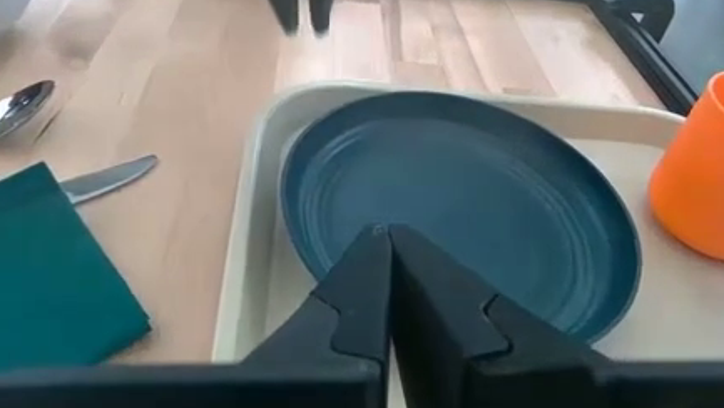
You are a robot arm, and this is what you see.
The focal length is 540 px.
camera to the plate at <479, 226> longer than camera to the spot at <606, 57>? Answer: no
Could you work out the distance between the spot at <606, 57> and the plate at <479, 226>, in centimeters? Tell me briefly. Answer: Measured point to point, the spot at <606, 57> and the plate at <479, 226> are 30cm apart.
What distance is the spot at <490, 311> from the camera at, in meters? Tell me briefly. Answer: The z-distance from the camera to the spot at <490, 311> is 0.07m.
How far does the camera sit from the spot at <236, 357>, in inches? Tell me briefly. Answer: The distance between the lens and the spot at <236, 357> is 9in.
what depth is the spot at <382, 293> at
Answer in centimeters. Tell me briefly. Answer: From the viewpoint of this photo, the spot at <382, 293> is 8cm away.
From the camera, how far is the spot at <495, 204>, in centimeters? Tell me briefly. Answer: Relative to the camera, the spot at <495, 204> sits at a depth of 34cm.
